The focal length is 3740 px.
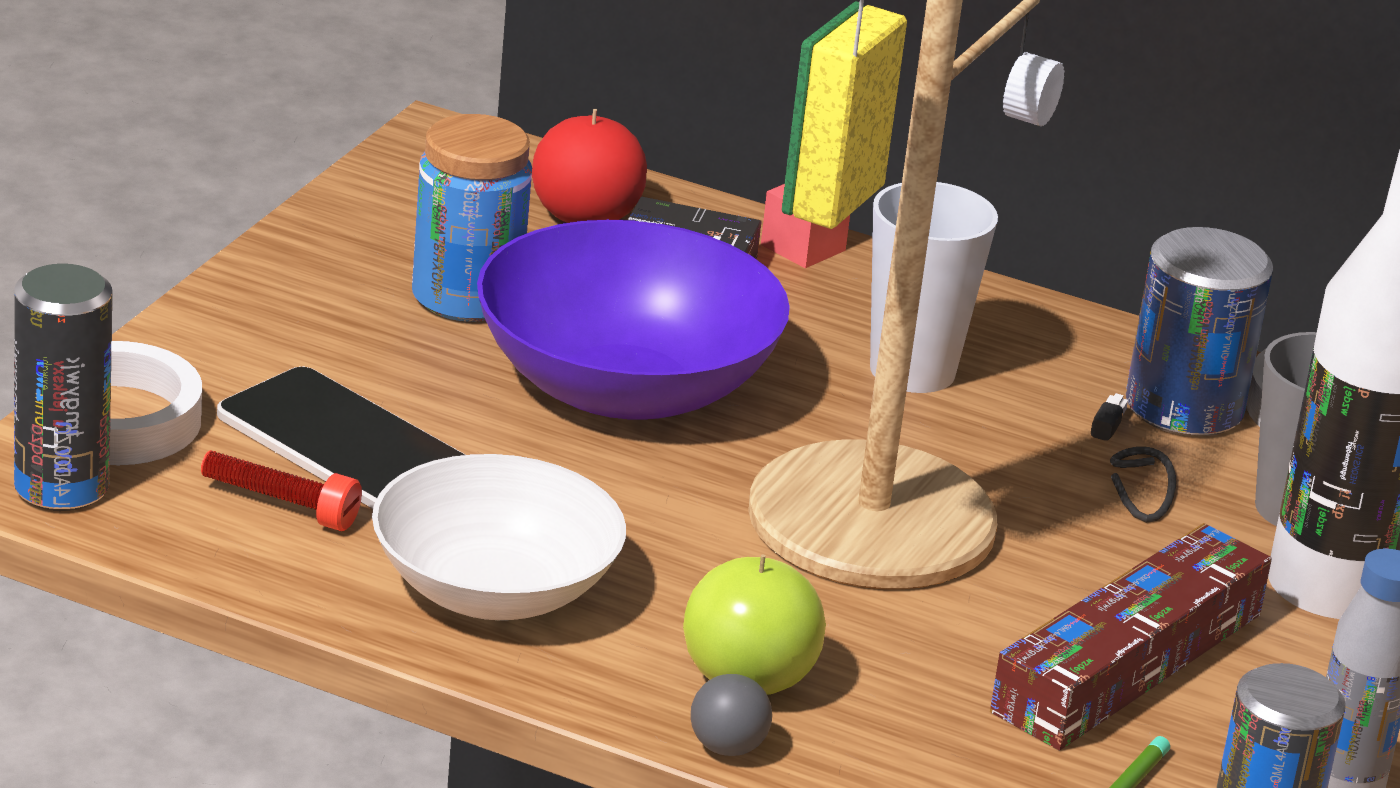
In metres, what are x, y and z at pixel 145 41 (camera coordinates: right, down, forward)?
(-0.684, -0.435, 4.615)

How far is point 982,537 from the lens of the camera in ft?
7.02

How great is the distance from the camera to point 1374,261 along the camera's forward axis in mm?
2034

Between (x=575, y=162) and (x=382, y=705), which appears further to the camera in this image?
(x=575, y=162)

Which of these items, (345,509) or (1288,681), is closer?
(1288,681)

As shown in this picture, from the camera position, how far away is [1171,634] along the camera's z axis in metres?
2.04

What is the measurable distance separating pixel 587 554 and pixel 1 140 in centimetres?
242.9

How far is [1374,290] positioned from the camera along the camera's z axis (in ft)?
6.67

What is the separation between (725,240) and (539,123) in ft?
1.27

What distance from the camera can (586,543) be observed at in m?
2.08

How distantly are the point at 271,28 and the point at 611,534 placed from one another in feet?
8.89

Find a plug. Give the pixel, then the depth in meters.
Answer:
(1108, 417), 2.269 meters

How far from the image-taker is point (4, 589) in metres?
3.57

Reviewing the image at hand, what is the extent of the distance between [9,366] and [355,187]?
155.1 centimetres

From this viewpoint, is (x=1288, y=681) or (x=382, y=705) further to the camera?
(x=382, y=705)

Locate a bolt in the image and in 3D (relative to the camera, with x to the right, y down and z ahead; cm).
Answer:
(321,497), at (-21.2, 5.8, 209.1)

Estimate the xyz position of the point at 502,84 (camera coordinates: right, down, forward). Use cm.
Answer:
(-14.4, -22.6, 273.5)

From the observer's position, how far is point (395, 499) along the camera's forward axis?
2.07 metres

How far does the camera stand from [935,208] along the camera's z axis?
2301mm
